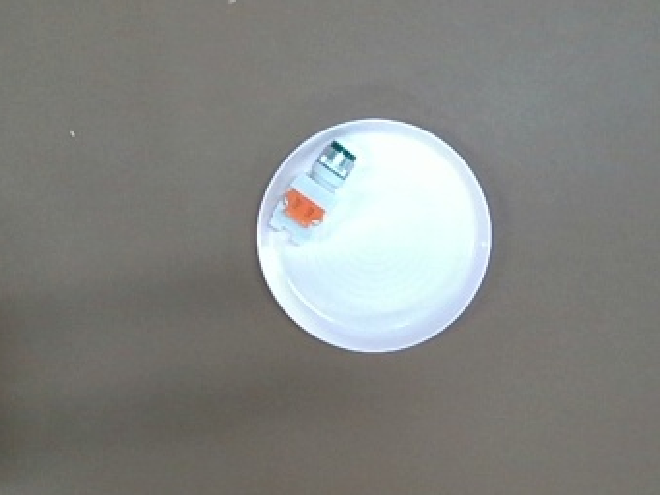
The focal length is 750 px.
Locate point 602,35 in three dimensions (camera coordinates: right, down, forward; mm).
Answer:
(214, -166, 585)

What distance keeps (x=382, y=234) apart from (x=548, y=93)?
17.3cm

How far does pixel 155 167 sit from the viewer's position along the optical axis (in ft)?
2.017

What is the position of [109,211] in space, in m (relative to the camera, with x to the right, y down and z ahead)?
(-0.180, -0.029, 0.620)

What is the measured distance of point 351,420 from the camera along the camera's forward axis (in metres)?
0.623

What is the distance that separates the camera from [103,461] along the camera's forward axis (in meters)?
0.639

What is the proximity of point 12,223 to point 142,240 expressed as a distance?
109 millimetres

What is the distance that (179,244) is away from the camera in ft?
2.032

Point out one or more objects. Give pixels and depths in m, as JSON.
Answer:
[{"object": "pink plate", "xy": [399, 291], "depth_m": 0.610}]

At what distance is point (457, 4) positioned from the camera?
590mm

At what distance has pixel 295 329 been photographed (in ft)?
2.031

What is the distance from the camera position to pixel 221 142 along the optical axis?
2.002ft

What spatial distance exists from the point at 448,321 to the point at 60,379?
1.076 feet

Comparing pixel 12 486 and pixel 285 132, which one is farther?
pixel 12 486

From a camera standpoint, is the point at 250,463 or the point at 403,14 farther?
the point at 250,463

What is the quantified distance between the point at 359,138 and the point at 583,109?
0.180 meters

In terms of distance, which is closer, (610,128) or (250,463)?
(610,128)

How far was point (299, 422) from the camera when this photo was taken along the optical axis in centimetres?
62.6
